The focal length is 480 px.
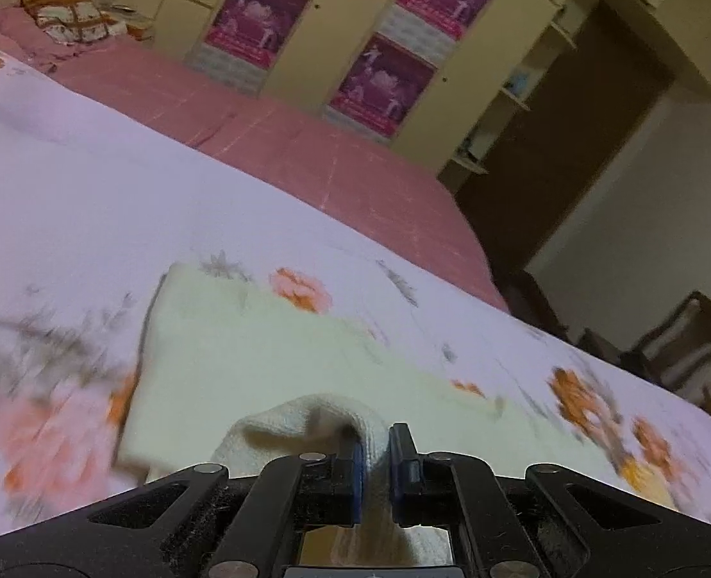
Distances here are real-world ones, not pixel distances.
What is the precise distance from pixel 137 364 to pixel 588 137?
341.3cm

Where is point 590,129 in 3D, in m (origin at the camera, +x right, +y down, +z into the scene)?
(1.619, -1.139, 2.928)

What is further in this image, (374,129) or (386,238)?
(374,129)

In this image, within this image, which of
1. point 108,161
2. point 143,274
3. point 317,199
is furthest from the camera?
point 317,199

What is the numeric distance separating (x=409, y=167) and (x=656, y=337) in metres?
1.631

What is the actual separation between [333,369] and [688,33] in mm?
3148

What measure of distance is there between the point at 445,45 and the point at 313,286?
2279 millimetres

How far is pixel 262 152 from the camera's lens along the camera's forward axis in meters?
1.296

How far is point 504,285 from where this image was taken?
329.7 centimetres

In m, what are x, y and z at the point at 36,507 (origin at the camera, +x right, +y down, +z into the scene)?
(-0.138, 0.090, 0.156)

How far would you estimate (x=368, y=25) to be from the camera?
2.167m

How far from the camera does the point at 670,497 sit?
17.65 inches

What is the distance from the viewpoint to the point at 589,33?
252.9cm

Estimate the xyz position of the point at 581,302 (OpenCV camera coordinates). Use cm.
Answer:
(152.3, 7.5, 298.6)

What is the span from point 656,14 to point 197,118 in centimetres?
255.4

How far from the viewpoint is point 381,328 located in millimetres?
407

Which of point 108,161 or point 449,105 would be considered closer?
point 108,161

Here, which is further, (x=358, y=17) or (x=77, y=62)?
(x=358, y=17)

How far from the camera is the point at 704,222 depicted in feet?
7.413

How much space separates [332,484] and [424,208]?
5.373 feet

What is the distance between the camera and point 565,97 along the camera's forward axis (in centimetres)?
280.0

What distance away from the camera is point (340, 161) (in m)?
1.589

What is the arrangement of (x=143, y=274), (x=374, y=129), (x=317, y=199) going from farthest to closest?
1. (x=374, y=129)
2. (x=317, y=199)
3. (x=143, y=274)
